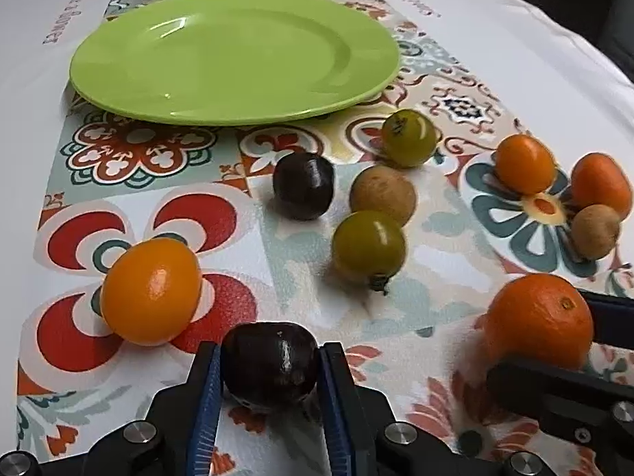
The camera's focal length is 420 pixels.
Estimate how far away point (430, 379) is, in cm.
13.2
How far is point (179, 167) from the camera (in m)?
0.197
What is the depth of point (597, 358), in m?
0.132
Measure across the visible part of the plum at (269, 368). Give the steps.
True size ≈ 2.5 cm
Edge pixels: (269, 322), (269, 408)
Apparent size = 408 − 322 = 86 px
